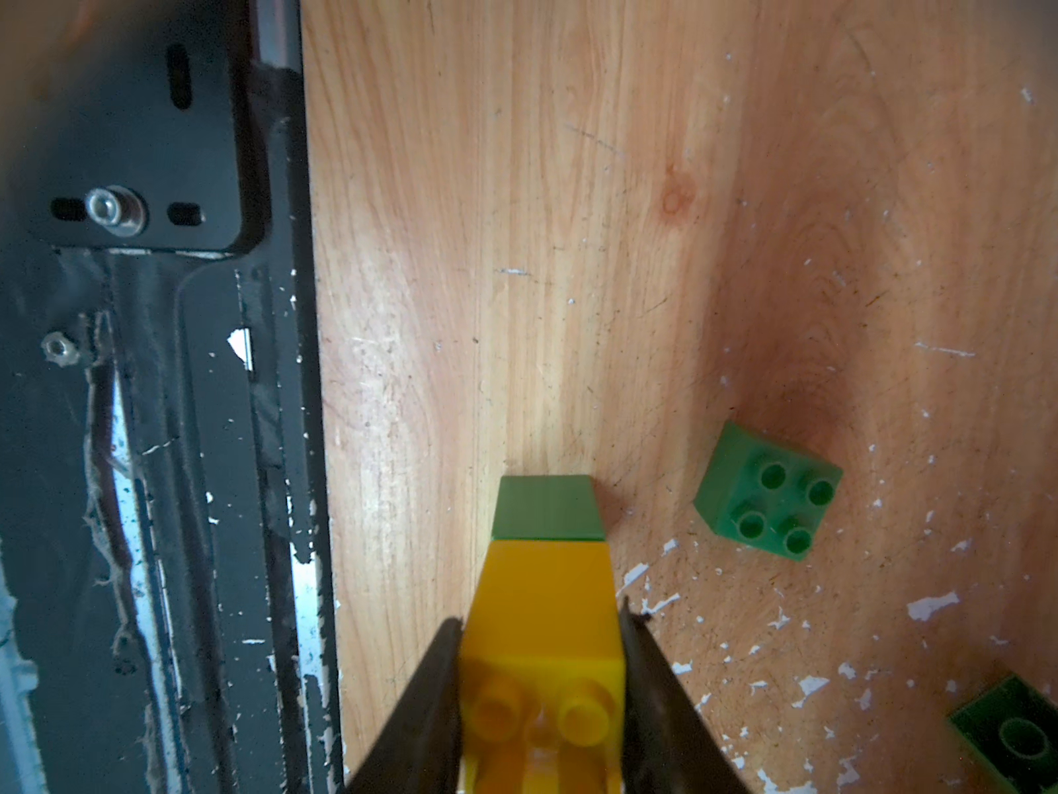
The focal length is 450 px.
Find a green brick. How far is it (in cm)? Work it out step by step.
Location: (769, 489)
Edges: (744, 543), (785, 445)
Apparent size = √((785 - 744)² + (543 - 445)²) = 106 px
Real size ≈ 3.1 cm
Depth = focal length · real size / apparent size = 450 · 3.1 / 106 = 13.2 cm
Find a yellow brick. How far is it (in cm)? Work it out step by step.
Location: (539, 652)
Edges: (459, 666), (624, 666)
Apparent size = 624 - 459 = 165 px
Real size ≈ 2.9 cm
Depth = focal length · real size / apparent size = 450 · 2.9 / 165 = 7.9 cm
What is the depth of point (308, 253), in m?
0.141
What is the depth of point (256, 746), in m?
0.178
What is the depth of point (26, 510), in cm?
15.6
